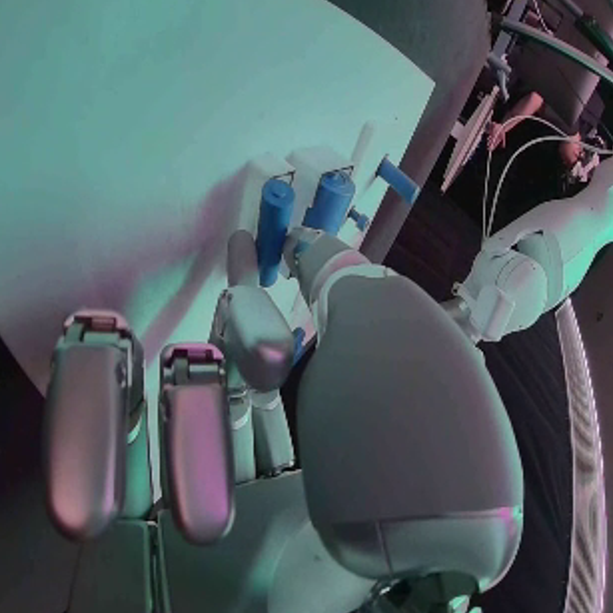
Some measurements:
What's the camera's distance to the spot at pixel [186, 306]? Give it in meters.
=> 0.132 meters
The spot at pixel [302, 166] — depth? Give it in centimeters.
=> 13.1 centimeters
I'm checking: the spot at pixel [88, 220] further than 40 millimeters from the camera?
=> Yes
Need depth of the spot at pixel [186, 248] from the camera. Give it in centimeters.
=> 11.1 centimeters
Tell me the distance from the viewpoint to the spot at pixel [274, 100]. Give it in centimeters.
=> 10.5 centimeters
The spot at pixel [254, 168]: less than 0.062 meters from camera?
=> No
